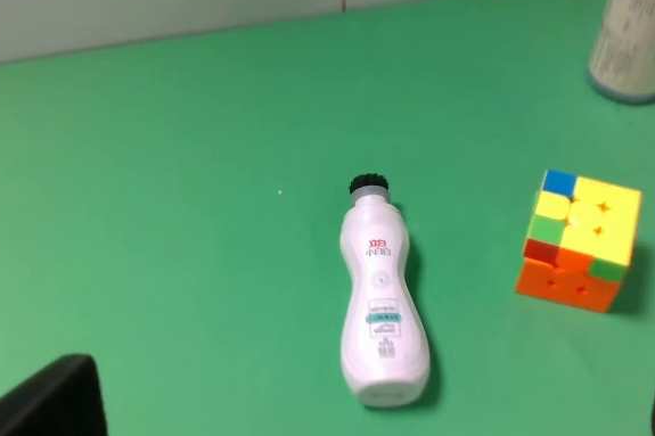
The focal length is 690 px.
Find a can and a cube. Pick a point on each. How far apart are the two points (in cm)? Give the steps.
Can: at (648, 23), depth ≈ 40.9 cm
Cube: at (580, 239), depth ≈ 31.4 cm
Offset in the image plane ≈ 14.3 cm
Depth offset = 40.9 - 31.4 = 9.5 cm
Total distance = √(offset in the image plane² + depth offset²) = √(14.3² + 9.5²) = 17.2 cm
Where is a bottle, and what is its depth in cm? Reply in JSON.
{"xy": [379, 296], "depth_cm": 33.0}
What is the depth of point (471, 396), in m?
0.321
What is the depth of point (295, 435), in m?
0.316
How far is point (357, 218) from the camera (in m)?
0.366
